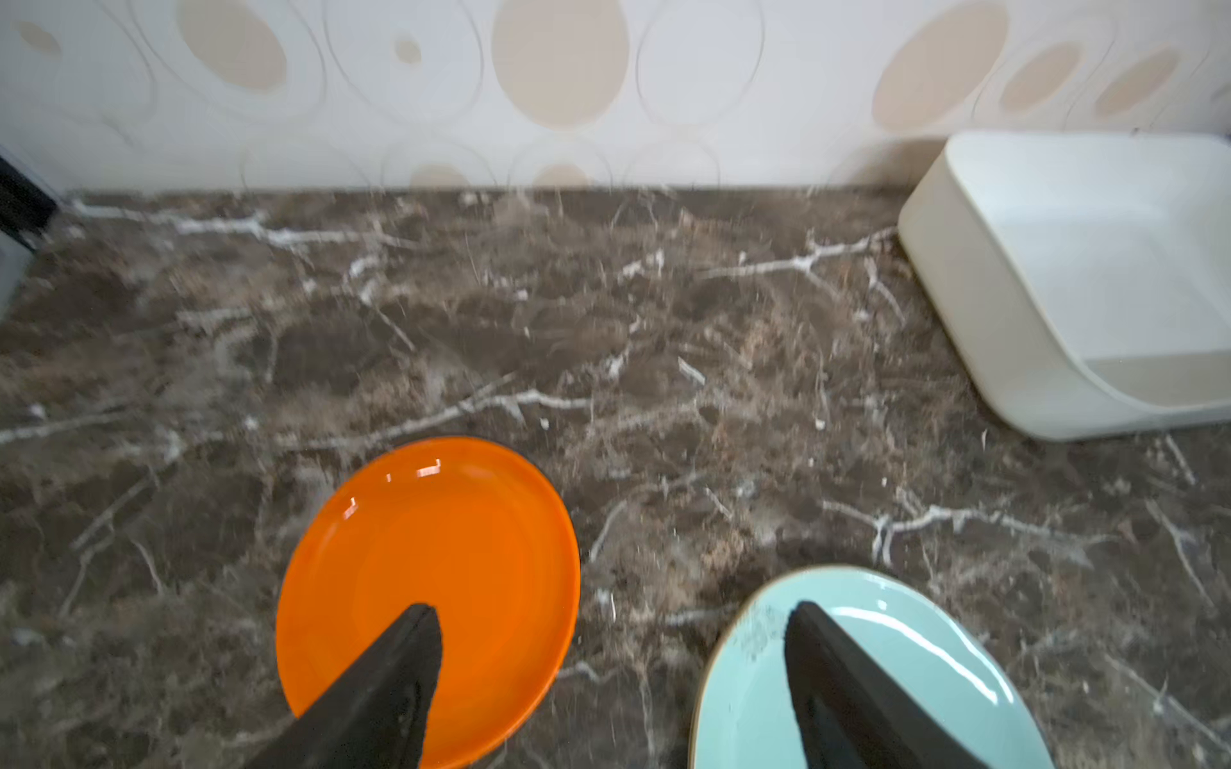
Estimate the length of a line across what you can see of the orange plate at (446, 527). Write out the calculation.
Real size ~ 15.0 cm
Opposite edges: (301, 540), (566, 650)
Size in pixels = sqrt((566 - 301)**2 + (650 - 540)**2) = 287 px
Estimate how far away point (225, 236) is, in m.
0.339
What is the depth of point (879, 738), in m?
0.063
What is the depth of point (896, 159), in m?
0.456
